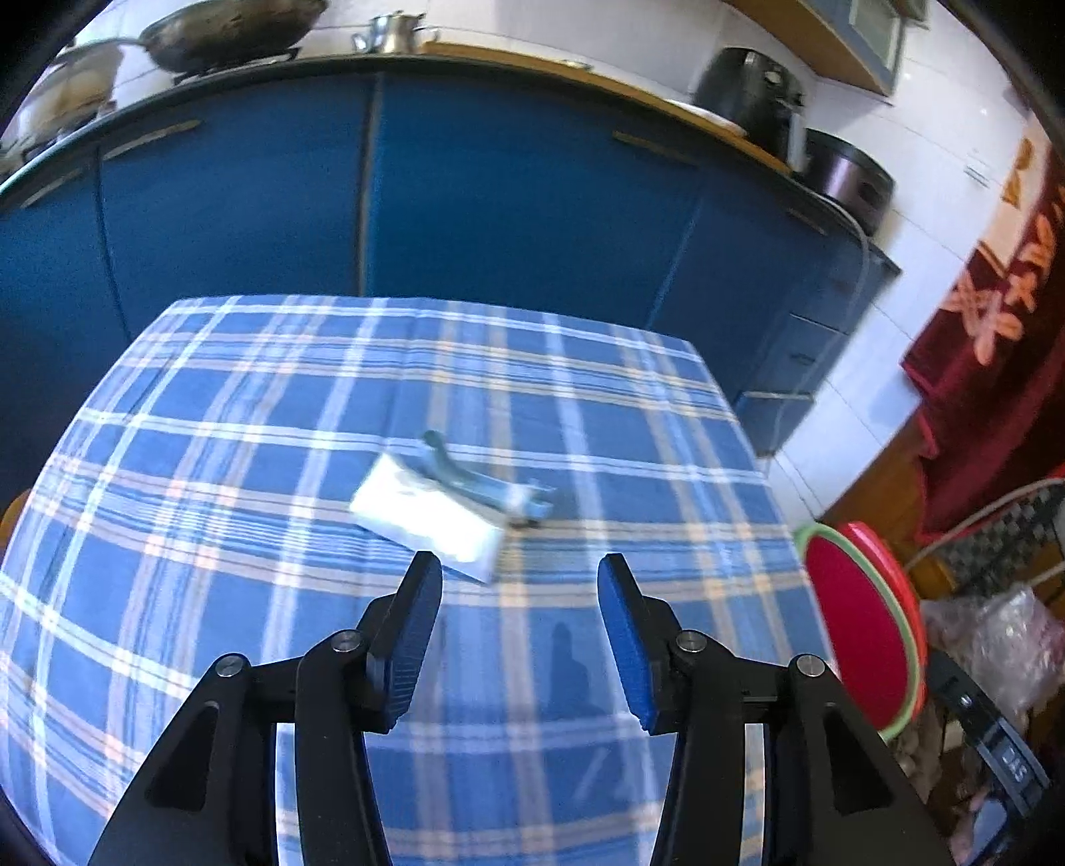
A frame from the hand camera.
the white plastic wrapper near (397, 503) longest dimension	7 centimetres
